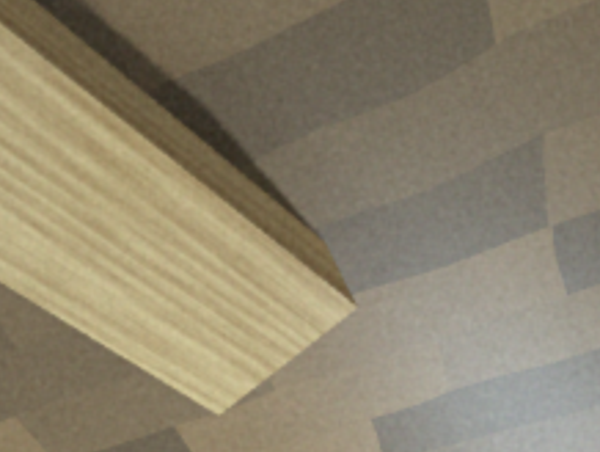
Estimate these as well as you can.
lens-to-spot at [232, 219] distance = 12.9cm
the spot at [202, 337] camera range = 14.4cm
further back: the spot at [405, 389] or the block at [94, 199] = the spot at [405, 389]
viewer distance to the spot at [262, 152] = 16.0cm
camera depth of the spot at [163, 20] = 13.8cm
